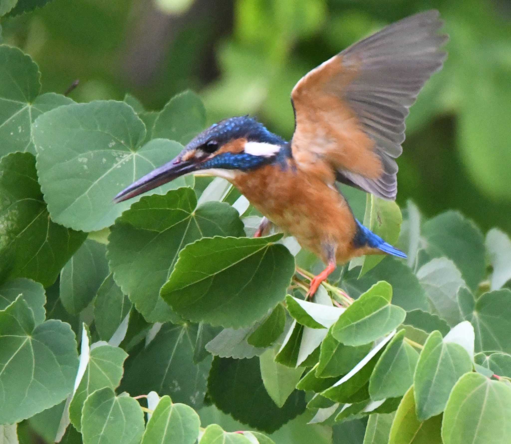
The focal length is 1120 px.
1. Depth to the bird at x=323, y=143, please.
The bird at x=323, y=143 sits about 379 millimeters away.
